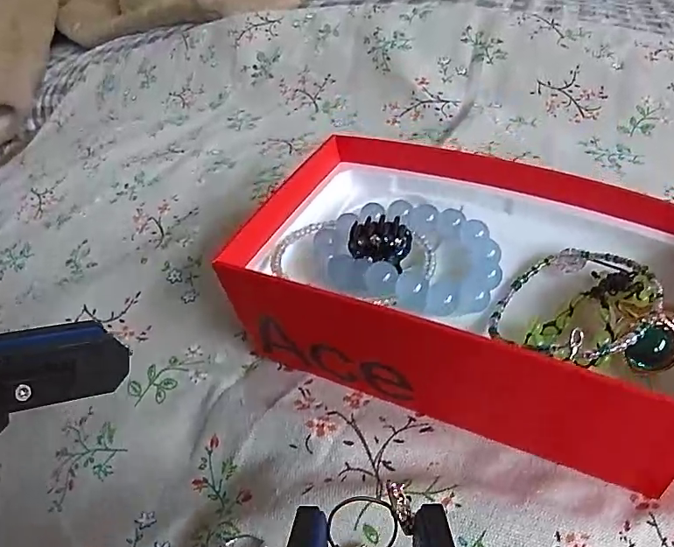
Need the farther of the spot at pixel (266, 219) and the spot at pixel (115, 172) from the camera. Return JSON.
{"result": "spot at pixel (115, 172)"}

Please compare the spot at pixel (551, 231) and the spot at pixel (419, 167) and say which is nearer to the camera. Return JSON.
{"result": "spot at pixel (551, 231)"}

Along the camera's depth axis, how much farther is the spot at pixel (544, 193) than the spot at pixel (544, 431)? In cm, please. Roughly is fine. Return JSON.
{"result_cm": 5}

